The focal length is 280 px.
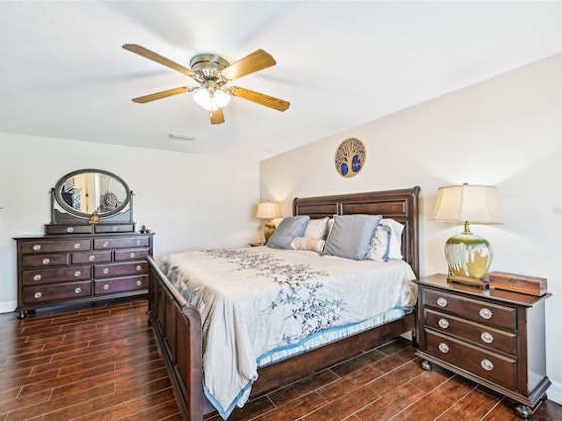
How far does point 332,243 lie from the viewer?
2996 mm

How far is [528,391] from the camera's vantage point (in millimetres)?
1771

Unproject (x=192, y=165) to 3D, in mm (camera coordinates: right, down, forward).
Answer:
(-1570, -788, 4857)

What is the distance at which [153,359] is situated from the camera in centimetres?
238

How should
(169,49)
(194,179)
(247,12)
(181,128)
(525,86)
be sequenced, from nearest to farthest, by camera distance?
1. (247,12)
2. (169,49)
3. (525,86)
4. (181,128)
5. (194,179)

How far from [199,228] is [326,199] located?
7.89 ft

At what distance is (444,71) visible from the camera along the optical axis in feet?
7.26

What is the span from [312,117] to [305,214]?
1521 millimetres

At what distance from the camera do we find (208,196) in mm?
5037

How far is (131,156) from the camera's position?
14.1 feet

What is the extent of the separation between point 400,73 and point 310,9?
1069mm

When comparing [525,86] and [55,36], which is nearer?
[55,36]

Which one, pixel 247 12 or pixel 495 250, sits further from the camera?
pixel 495 250

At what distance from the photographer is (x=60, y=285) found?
11.3 feet

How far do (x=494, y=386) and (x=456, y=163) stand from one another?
1740 mm

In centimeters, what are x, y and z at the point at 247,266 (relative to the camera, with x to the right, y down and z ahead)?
(-30, 49, 241)

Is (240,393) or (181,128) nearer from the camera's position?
(240,393)

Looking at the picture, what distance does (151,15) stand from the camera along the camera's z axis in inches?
58.2

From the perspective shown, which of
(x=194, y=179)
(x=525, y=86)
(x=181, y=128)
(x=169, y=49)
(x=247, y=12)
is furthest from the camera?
(x=194, y=179)

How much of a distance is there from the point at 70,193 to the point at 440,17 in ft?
15.2

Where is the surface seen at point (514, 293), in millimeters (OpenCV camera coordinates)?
(1602, 573, 1965)

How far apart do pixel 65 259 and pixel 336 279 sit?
3503mm

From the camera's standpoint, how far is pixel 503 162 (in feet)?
7.50
